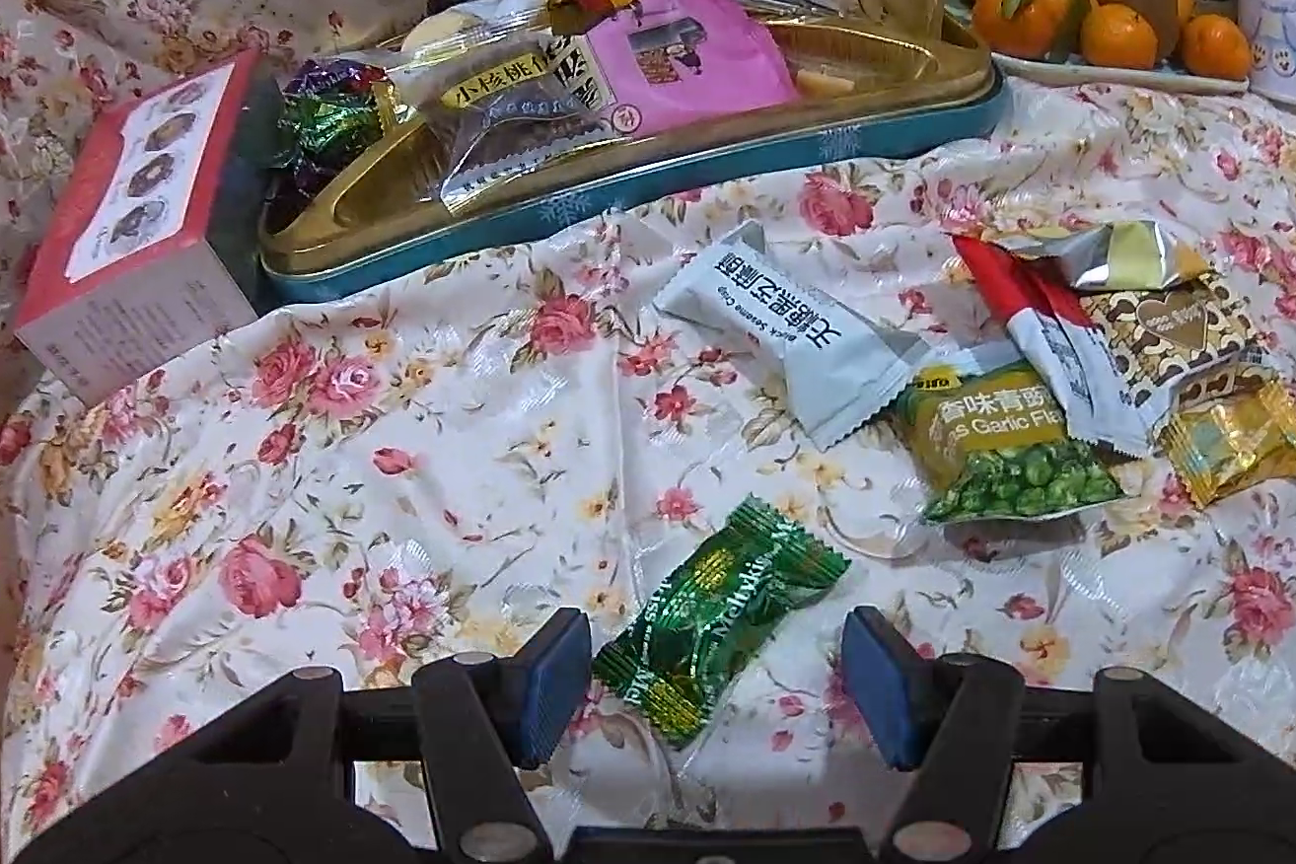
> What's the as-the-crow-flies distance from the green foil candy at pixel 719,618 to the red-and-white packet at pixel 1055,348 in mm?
108mm
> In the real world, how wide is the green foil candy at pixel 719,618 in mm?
27mm
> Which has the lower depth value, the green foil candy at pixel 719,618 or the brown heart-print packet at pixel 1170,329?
the green foil candy
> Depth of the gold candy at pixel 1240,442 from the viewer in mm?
172mm
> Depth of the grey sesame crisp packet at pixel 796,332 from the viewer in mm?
193mm
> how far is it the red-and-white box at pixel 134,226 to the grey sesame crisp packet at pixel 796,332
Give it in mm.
238mm
